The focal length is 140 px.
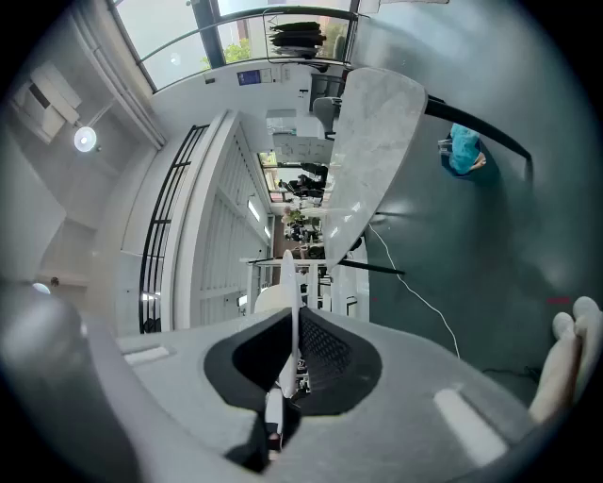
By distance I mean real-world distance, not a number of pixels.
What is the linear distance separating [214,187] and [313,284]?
7.148ft

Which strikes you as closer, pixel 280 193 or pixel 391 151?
pixel 391 151

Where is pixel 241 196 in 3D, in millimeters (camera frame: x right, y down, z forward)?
(-1684, -1263, 3931)

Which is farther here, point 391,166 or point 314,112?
point 314,112

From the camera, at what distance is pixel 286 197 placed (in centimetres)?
549.9

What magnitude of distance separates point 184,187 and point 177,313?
1865 mm

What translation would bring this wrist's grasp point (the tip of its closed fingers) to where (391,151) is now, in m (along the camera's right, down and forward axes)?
(0.254, -0.288, 0.199)

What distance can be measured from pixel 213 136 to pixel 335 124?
248.7 cm

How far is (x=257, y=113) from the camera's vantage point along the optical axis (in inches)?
101.94

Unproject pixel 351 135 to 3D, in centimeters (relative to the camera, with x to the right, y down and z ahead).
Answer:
(24.3, -47.9, 54.7)

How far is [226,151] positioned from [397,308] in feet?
11.641

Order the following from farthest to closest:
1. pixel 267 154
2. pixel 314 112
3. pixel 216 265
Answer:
pixel 267 154 → pixel 216 265 → pixel 314 112

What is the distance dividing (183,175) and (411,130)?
11.121 ft

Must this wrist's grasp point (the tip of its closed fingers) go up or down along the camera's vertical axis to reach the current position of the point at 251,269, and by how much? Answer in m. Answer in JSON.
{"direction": "down", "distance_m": 0.331}

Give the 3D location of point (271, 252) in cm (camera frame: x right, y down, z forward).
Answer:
(-100.3, 46.9, 518.6)

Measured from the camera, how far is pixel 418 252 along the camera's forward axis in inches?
37.09

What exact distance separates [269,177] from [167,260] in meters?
4.381

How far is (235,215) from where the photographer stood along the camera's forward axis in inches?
139.84

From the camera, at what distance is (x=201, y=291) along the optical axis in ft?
6.705

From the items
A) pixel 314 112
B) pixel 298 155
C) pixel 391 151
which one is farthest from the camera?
pixel 298 155

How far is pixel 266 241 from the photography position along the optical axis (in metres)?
5.275

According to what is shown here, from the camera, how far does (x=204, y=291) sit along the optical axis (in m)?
2.146

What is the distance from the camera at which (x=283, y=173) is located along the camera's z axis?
4.832m

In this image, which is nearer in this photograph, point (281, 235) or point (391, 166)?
point (391, 166)

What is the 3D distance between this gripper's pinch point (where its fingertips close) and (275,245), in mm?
5232

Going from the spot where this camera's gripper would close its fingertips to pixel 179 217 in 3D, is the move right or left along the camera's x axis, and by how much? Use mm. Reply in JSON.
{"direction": "left", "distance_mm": 1710}

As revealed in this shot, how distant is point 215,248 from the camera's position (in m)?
2.654
